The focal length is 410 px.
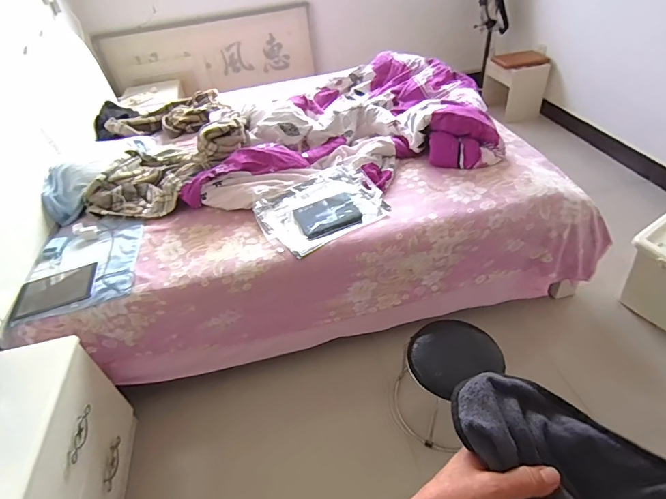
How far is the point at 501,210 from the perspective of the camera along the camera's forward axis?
1332 mm

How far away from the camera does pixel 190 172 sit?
1.55m

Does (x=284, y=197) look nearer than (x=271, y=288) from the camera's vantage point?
No

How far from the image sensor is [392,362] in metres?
1.58

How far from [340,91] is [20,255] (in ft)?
5.21

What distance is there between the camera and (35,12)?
77.11 inches

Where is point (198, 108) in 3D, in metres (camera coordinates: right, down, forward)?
(-0.663, -0.696, 2.006)

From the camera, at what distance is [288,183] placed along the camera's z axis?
4.955 ft

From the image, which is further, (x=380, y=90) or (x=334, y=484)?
(x=380, y=90)

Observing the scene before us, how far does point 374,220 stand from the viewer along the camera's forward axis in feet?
4.55

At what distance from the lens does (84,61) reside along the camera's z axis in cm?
216.7

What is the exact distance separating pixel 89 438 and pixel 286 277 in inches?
27.40

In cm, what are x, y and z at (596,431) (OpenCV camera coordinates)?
(22.3, 15.4, 34.5)

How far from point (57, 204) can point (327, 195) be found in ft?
3.33

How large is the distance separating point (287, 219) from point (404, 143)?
0.60 metres

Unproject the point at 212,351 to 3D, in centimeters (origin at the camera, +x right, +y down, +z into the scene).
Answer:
(-42.6, 36.1, 143.6)

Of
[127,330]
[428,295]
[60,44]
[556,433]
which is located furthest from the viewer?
[60,44]

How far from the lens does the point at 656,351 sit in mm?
1534

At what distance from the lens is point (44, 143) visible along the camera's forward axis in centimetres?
162.1

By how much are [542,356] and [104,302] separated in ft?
4.93

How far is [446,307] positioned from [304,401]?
0.65m

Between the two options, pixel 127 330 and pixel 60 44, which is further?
pixel 60 44

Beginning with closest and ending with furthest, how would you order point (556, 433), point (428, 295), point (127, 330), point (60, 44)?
1. point (556, 433)
2. point (127, 330)
3. point (428, 295)
4. point (60, 44)
